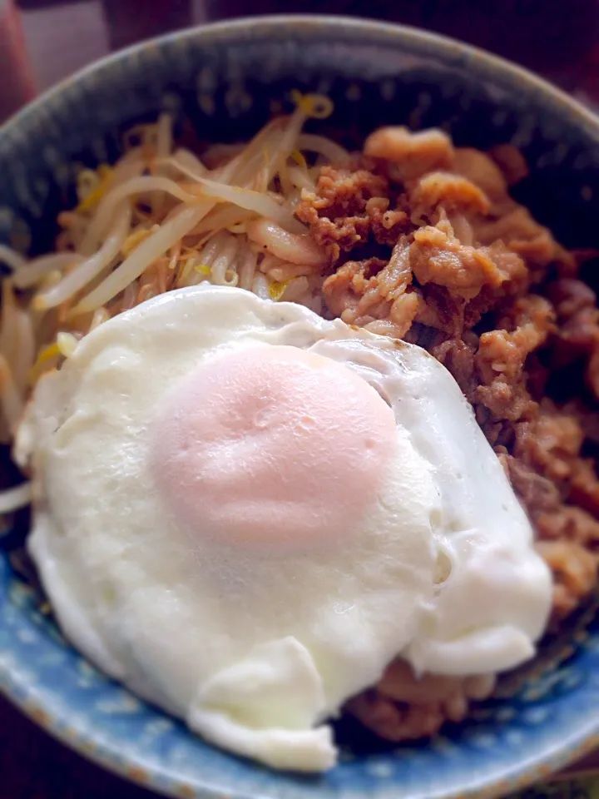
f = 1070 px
> I'd like to know which is nearer the camera: the fried egg or the surface at (47, 222).
The fried egg.
> Guess how far the egg yolk is from the lens. (Unit: meters)
0.180 metres.
> how far between the egg yolk at (272, 448) and the fried egg at (273, 517)
(Unit: meters)
0.012 metres.
> How far from the camera would you say the surface at (385, 612) is (meters)?
0.180 metres.
